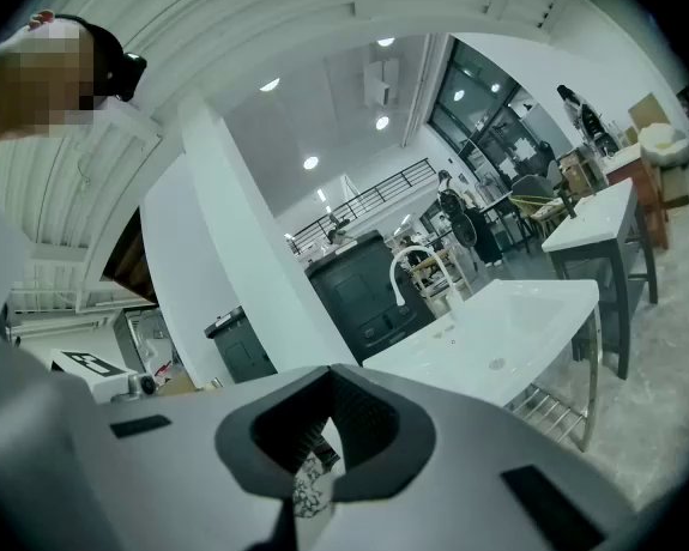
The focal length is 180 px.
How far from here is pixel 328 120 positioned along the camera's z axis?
4.102 metres

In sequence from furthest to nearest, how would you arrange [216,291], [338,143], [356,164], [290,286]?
1. [356,164]
2. [338,143]
3. [216,291]
4. [290,286]

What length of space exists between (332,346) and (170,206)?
1.702 m

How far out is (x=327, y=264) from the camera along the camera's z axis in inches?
38.40

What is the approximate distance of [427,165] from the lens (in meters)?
5.773

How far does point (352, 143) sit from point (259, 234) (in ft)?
20.748

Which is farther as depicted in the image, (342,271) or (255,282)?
(342,271)

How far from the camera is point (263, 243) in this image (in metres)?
0.592

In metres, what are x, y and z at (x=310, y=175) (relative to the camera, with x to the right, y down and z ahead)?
(-1.128, -3.484, 5.754)

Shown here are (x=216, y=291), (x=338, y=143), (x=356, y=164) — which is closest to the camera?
(x=216, y=291)

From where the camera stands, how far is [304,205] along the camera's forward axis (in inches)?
244.06

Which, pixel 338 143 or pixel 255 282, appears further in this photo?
pixel 338 143

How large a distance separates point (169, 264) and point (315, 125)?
5140 millimetres

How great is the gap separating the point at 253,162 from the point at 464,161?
6389mm

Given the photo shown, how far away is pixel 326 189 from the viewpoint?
617.7 cm

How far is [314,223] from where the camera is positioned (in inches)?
241.50

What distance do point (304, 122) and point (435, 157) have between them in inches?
174.38

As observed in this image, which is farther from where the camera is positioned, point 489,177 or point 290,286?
point 489,177

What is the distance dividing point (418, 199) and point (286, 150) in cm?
456.2

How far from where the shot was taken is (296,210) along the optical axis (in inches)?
244.02

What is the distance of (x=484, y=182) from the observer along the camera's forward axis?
418.2cm

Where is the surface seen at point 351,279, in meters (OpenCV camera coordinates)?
(0.039, 0.022, 0.975)

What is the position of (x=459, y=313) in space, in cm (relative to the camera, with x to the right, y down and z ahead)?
(44.2, 14.3, 63.0)
